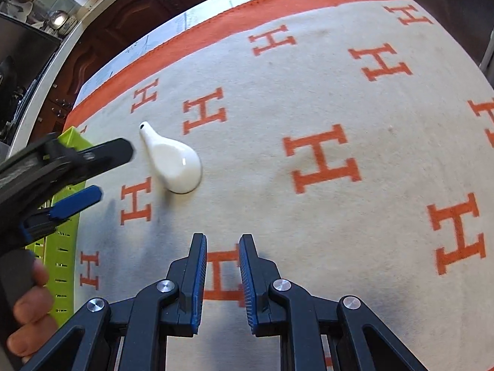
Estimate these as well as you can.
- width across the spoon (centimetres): 3.5
